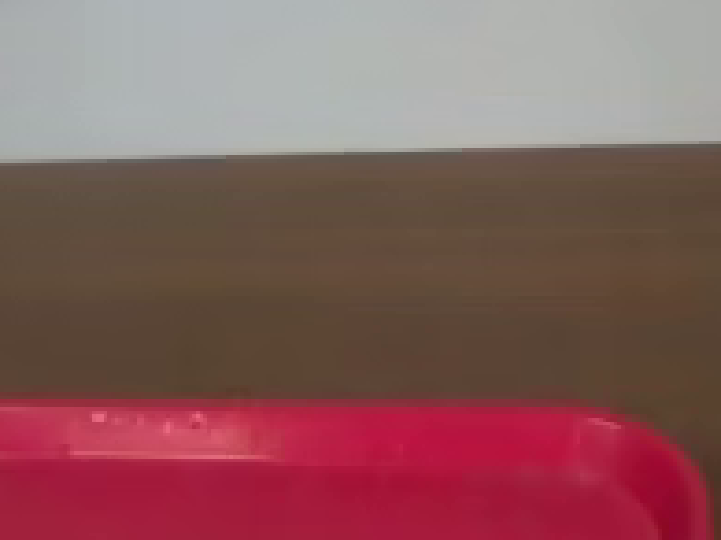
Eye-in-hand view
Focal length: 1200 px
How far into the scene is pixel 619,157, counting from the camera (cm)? 59.6 cm.
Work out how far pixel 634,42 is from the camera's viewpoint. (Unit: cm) 58.7 cm.
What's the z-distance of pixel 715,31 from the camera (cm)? 57.7 cm.
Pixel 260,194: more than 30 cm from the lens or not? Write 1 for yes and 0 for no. 1
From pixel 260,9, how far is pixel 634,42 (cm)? 18.9 cm.
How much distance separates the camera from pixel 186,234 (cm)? 57.2 cm.
